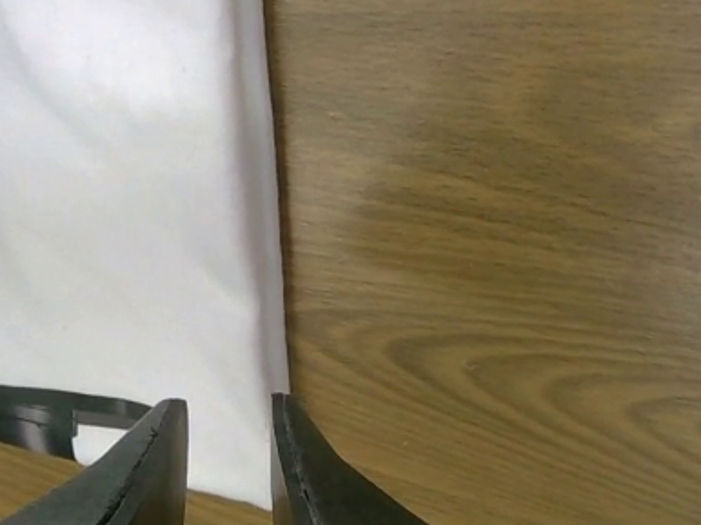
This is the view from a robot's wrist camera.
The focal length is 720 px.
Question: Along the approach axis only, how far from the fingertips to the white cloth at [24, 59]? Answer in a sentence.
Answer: Looking down the gripper's axis, the fingertips are behind the white cloth by 9.5cm.

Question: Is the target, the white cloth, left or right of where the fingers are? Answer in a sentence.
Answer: From the hand's current position, the white cloth is to the left.

